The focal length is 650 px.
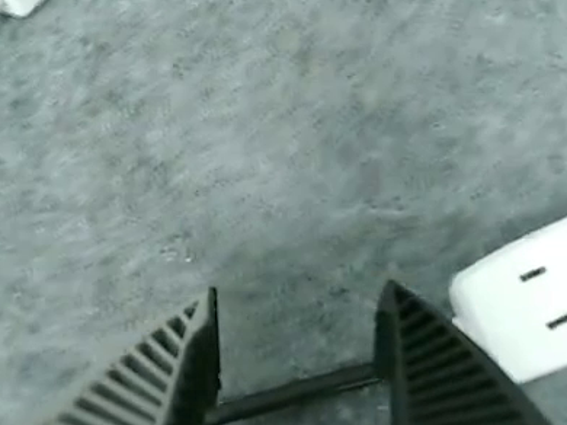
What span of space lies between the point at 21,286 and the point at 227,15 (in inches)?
4.23

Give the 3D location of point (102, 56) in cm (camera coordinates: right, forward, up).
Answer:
(-6.0, 21.7, 5.2)

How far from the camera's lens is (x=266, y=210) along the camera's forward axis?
7.50 inches

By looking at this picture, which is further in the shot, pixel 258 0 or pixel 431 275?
pixel 258 0

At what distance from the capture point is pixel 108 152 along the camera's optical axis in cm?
20.3

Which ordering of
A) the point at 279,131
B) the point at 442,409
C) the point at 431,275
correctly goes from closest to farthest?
the point at 442,409 → the point at 431,275 → the point at 279,131

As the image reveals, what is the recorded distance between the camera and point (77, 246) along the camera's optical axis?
192mm

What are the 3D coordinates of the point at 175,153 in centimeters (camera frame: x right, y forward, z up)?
(-3.3, 20.0, 1.8)

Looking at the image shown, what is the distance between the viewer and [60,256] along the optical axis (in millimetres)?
191

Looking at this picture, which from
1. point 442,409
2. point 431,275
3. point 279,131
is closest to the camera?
point 442,409

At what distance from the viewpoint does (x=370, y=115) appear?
19.9 cm

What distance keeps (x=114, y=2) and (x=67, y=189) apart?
7.1 cm

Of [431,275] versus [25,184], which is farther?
[25,184]

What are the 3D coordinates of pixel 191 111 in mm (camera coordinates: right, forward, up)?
(-29, 205, 32)

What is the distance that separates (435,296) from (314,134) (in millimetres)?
60

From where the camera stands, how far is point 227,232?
0.189 m

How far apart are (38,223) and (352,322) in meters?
0.097

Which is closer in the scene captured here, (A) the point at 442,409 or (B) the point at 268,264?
(A) the point at 442,409

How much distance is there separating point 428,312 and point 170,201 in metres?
0.098

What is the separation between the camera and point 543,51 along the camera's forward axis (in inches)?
7.91

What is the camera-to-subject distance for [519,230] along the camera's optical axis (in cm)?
18.1

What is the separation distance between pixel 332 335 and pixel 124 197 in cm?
7.4

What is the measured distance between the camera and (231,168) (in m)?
0.196
